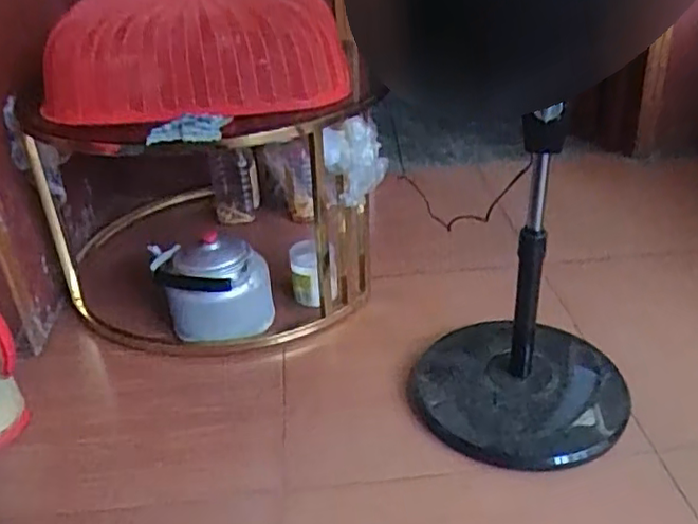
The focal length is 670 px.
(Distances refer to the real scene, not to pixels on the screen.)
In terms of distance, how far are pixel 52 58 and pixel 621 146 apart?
1.578 metres

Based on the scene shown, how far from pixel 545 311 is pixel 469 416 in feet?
1.007

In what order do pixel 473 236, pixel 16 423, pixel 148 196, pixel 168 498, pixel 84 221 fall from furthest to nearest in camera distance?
pixel 148 196
pixel 84 221
pixel 473 236
pixel 16 423
pixel 168 498

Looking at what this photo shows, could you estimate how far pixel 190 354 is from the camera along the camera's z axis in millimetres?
1288

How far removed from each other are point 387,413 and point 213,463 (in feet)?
1.029

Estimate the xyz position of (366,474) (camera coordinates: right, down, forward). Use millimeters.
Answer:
(28, 334, 1052)

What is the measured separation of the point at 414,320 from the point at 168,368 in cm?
50.6

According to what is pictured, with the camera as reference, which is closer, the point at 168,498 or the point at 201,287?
the point at 168,498

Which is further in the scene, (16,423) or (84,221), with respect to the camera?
(84,221)

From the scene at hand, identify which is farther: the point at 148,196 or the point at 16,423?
the point at 148,196

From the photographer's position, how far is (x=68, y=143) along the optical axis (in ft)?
3.487

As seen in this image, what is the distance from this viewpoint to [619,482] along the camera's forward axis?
3.243ft

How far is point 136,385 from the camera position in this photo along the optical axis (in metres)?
1.290

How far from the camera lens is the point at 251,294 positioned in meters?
1.277

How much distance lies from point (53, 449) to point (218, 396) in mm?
291

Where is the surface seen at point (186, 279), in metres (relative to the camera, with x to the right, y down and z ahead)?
(-0.303, 0.034, 1.248)

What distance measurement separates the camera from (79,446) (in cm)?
115.6

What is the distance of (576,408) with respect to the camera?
122.6 cm

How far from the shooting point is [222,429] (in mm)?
1146

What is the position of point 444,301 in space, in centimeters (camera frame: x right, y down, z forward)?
(20.9, 8.6, 146.0)

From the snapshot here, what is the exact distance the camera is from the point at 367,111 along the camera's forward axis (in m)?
1.305

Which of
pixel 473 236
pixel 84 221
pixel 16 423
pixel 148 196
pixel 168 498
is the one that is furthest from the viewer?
pixel 148 196

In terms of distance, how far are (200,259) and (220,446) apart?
35.5 centimetres
